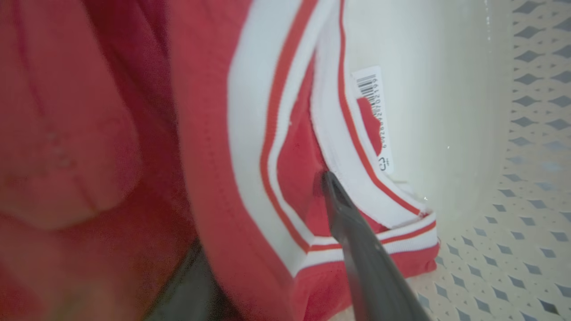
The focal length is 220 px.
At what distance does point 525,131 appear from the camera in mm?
124
